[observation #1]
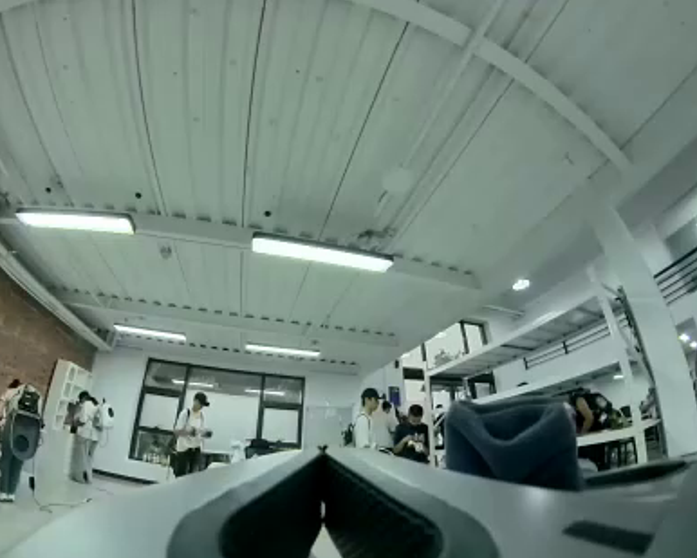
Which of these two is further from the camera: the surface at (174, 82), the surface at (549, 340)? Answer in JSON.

{"value": "surface at (549, 340)"}

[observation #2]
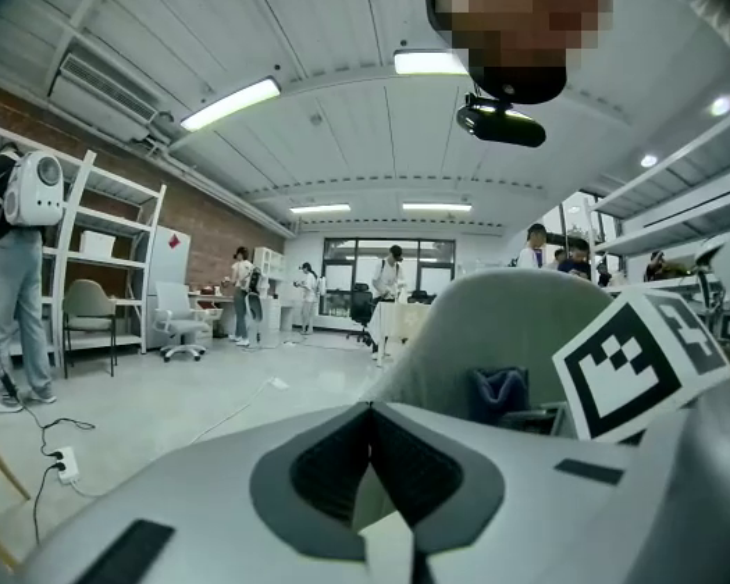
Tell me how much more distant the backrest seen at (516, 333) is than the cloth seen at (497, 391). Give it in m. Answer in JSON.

{"value_m": 0.03}

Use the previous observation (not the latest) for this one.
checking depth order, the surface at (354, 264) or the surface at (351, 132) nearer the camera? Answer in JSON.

{"value": "surface at (351, 132)"}

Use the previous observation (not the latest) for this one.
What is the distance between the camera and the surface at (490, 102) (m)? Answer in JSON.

{"value_m": 1.57}

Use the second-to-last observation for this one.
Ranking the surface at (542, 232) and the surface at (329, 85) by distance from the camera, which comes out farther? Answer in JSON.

{"value": "surface at (542, 232)"}

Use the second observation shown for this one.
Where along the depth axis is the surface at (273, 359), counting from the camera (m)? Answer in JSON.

{"value_m": 2.40}

